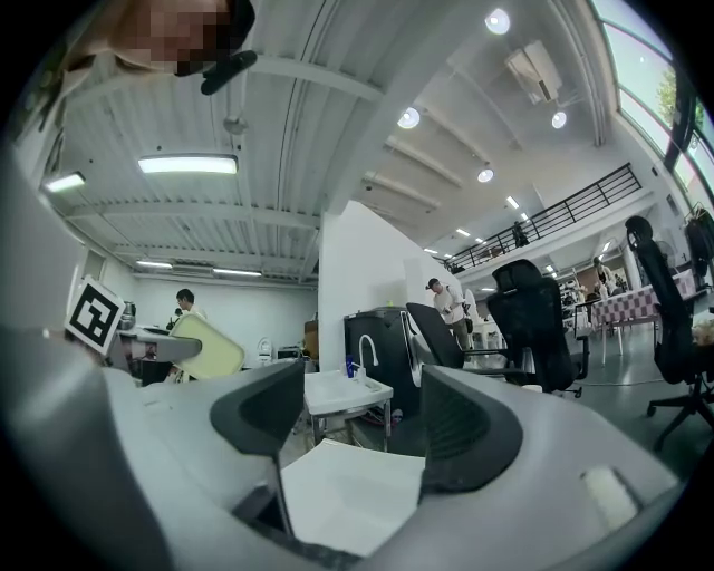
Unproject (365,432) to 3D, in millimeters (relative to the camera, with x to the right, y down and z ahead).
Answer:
(45, 1179, 1057)

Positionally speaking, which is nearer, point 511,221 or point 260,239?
point 260,239

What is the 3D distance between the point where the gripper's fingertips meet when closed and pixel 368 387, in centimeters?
102.4

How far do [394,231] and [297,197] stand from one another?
2.398 metres

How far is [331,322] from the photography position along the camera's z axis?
1.745m

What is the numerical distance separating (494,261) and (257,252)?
22.384 ft

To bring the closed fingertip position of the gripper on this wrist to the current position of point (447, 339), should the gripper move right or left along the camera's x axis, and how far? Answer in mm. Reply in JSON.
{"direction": "right", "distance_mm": 506}

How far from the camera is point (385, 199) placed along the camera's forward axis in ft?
20.415

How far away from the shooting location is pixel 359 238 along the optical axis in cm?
307.8

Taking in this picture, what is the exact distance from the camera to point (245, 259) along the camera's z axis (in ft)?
11.385

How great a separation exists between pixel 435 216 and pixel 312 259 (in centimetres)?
613.9

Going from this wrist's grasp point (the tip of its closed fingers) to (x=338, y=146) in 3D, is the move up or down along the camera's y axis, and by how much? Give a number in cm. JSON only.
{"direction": "up", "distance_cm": 143.5}

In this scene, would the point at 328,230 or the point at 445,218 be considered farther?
the point at 445,218

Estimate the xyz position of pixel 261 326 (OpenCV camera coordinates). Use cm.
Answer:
(-277.4, 125.4, 428.2)

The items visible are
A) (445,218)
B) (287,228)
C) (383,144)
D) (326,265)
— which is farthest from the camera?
(445,218)

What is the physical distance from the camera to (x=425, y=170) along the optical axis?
4992mm

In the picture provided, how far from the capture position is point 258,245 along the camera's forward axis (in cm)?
310.1

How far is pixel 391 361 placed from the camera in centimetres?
135.4

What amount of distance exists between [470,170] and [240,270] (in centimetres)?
802.9

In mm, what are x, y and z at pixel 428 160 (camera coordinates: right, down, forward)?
(2321, -4092, 4667)

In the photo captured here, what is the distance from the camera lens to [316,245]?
2.909m

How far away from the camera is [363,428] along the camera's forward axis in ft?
3.629

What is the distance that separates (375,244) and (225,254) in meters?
3.386

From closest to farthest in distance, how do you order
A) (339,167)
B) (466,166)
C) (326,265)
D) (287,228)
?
(339,167) < (326,265) < (287,228) < (466,166)

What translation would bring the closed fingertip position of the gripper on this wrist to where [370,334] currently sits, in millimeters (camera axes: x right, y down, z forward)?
(108, 412, 1351)

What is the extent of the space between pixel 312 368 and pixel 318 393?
1.161m

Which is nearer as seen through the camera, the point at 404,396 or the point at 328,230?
the point at 404,396
